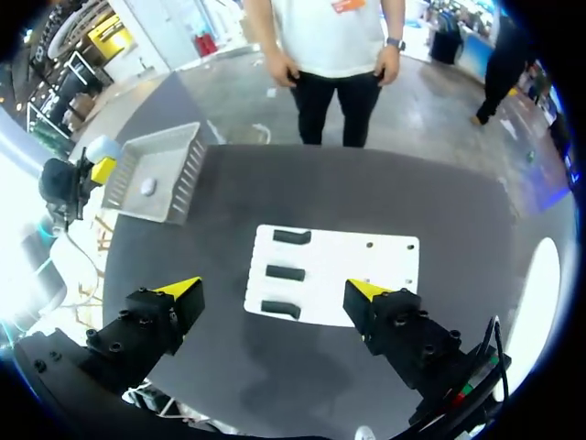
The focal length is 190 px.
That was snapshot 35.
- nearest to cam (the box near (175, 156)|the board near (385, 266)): The board
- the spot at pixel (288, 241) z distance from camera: 31.2 centimetres
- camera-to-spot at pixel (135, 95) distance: 76.5 centimetres
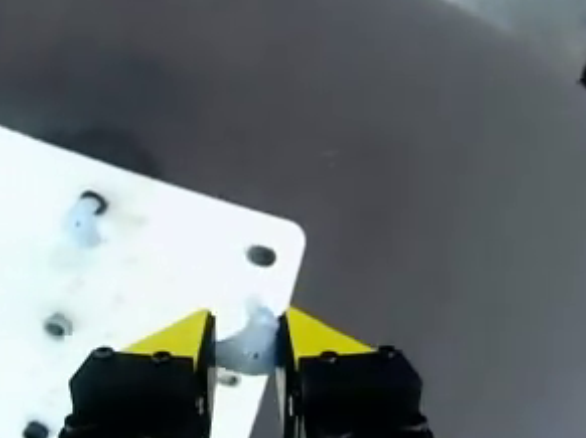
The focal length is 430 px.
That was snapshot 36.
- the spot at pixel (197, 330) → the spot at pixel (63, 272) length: 10.5 centimetres
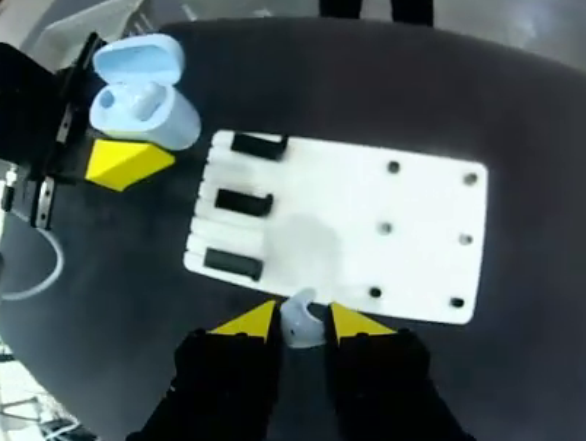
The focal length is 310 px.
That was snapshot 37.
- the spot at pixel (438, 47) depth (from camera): 30.0 centimetres
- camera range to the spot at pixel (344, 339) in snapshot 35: 26.2 centimetres
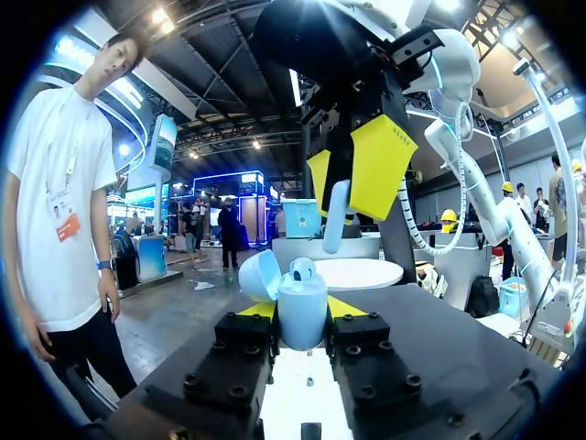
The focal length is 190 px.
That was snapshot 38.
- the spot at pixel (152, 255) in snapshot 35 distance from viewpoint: 38.0 centimetres
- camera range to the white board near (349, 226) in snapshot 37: 28.9 centimetres
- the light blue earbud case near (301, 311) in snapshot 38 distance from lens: 8.5 centimetres
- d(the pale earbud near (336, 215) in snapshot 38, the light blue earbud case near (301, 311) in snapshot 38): 4.7 centimetres
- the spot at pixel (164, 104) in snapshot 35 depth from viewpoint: 79.9 centimetres
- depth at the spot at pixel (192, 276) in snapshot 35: 34.6 centimetres
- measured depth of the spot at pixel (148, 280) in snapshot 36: 18.3 centimetres
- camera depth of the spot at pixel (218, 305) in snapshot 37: 31.1 centimetres
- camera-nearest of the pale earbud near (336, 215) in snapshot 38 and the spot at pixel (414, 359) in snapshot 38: The pale earbud near (336, 215) in snapshot 38
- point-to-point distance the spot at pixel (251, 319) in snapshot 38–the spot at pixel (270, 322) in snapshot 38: 0.9 centimetres
